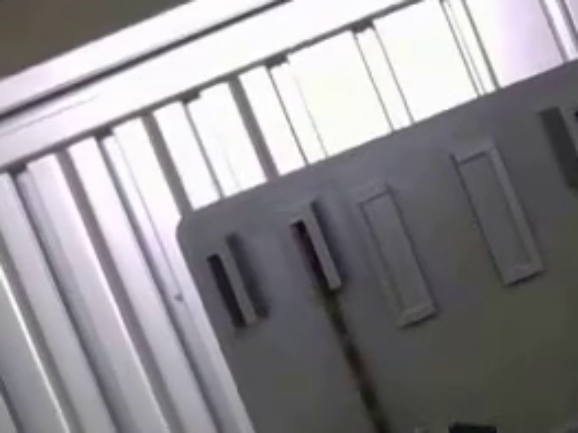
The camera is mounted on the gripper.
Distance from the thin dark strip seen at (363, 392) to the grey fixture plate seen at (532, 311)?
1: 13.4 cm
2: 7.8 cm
2
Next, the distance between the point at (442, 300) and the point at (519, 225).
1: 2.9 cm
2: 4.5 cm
2
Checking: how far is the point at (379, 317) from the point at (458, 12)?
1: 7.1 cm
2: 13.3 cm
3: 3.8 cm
2
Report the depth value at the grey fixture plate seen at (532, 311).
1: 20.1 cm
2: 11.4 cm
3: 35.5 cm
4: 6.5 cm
3
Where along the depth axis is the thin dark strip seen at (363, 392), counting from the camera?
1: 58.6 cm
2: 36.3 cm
2
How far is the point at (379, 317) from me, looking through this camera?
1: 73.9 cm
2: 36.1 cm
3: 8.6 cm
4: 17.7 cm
2
